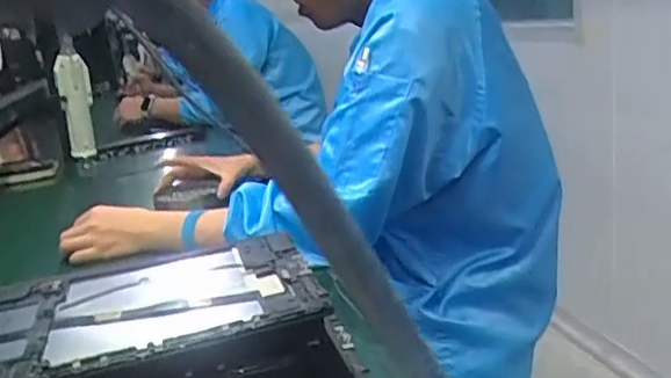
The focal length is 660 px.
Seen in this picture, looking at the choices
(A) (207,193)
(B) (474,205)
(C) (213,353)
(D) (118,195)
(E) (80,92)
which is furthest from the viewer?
(D) (118,195)

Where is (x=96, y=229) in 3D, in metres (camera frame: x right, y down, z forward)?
(-0.303, 0.051, 0.840)

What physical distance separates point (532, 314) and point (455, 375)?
137 mm

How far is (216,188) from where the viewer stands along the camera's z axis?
1.05 m

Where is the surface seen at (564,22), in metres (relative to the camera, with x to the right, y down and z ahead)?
(0.420, -0.305, 1.213)

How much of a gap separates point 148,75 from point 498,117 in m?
1.47

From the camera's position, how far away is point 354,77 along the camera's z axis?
713mm

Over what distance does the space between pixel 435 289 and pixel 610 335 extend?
40.30 inches

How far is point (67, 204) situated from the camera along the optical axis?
1259mm

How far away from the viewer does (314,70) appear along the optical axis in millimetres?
1779

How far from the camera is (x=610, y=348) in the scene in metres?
1.62

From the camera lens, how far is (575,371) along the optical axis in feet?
5.11

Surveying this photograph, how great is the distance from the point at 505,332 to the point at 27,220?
3.038 ft

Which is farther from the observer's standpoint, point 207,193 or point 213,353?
point 207,193

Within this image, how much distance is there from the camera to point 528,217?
0.82 metres

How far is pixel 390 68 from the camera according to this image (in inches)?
26.84

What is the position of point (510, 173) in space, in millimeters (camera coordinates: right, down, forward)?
(206, -18, 781)

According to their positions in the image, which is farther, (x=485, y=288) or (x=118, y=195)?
(x=118, y=195)

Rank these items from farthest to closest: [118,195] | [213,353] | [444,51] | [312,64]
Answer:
[312,64], [118,195], [444,51], [213,353]

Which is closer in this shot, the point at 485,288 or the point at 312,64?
the point at 485,288

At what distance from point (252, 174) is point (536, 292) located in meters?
0.50

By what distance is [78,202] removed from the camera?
1.25 m

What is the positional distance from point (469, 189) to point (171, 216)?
375 millimetres
